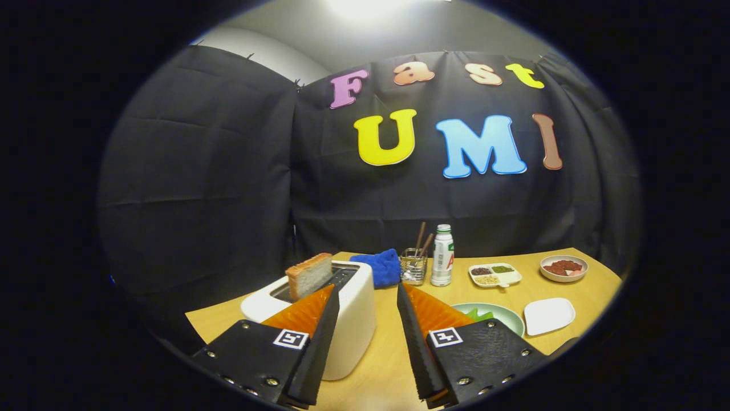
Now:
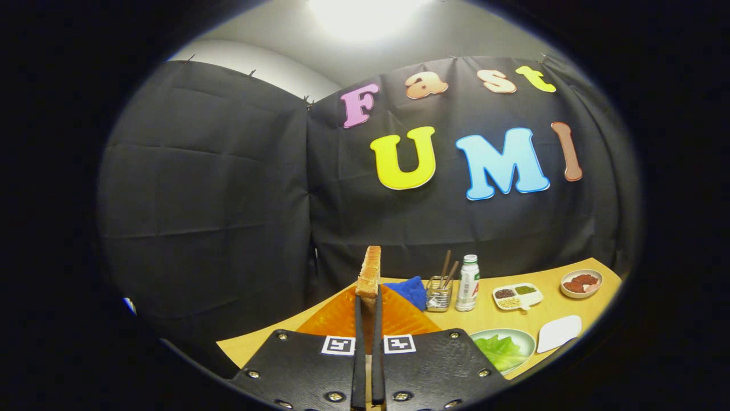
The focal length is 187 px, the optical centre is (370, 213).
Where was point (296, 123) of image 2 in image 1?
[285, 103]
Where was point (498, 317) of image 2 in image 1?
[476, 293]
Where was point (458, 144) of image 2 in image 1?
[438, 126]
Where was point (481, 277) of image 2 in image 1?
[456, 254]
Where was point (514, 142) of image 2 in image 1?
[493, 127]
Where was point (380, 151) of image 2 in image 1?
[363, 130]
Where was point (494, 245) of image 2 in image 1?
[469, 223]
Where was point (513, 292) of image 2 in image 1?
[490, 271]
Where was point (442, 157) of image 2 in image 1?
[422, 137]
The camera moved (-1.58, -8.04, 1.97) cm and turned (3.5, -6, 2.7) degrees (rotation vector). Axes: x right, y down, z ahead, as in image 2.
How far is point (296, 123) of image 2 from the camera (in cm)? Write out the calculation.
Match in image 1: (285, 103)
Lens distortion: too large to triangulate
Estimated depth ~ 103.2 cm
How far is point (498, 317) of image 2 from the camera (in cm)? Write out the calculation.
Match in image 1: (476, 293)
Lens distortion: too large to triangulate
Estimated depth ~ 34.9 cm
